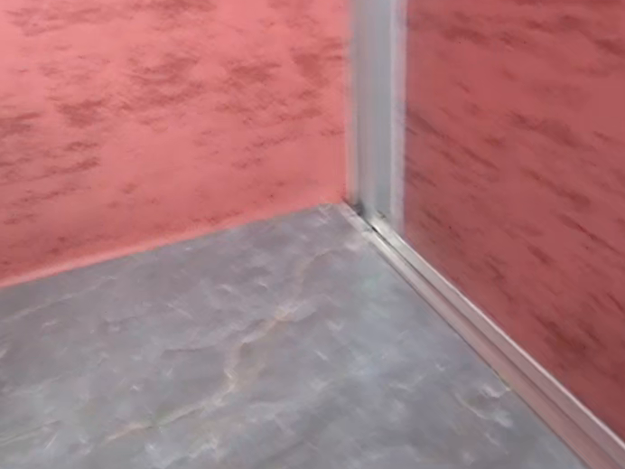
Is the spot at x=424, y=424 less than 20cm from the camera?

no

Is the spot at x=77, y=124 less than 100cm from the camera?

yes

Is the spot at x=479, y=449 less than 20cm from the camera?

no

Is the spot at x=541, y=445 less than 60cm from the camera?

yes

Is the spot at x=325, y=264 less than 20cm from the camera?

no

